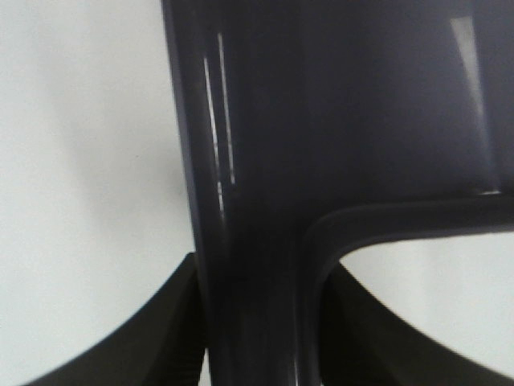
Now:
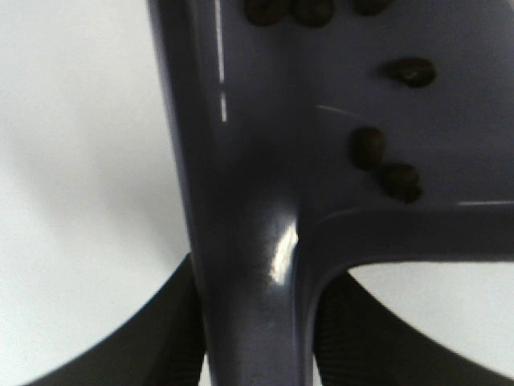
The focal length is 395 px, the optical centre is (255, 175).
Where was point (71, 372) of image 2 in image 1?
on the gripper
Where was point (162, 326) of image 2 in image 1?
on the gripper
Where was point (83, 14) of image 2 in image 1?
out of view
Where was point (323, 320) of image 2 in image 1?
on the gripper
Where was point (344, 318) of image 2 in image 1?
on the gripper
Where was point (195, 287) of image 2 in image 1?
on the gripper
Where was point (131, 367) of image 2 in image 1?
on the gripper
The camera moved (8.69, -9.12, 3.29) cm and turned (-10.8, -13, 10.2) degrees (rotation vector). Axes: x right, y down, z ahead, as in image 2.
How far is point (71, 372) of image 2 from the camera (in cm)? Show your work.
In image 1: it moves with the camera, so can't triangulate
Depth by eye ~ 6.3 cm
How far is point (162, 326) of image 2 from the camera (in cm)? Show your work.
In image 1: it moves with the camera, so can't triangulate
Depth by eye ~ 7.8 cm
